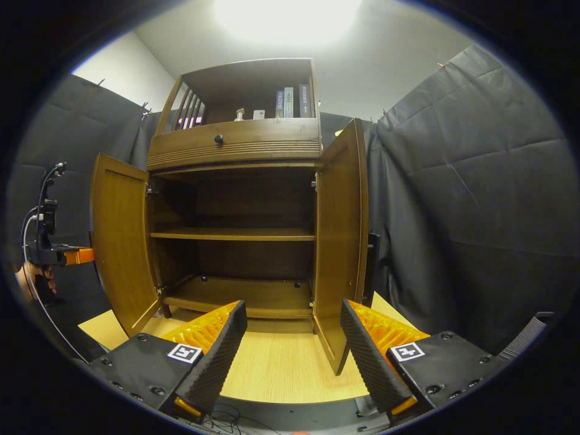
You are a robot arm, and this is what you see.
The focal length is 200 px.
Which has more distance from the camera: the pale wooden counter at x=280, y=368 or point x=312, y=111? point x=312, y=111
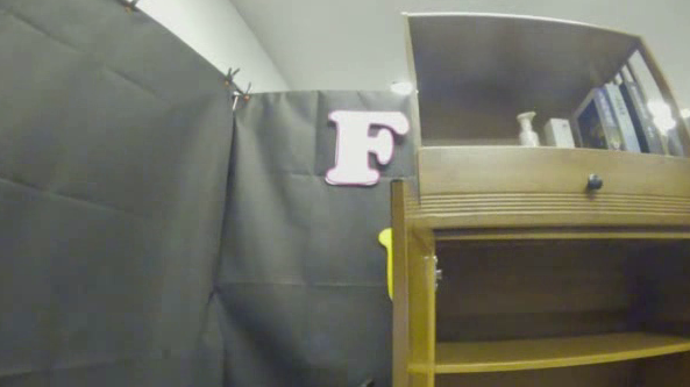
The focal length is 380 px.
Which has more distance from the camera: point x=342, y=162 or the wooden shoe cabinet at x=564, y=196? point x=342, y=162
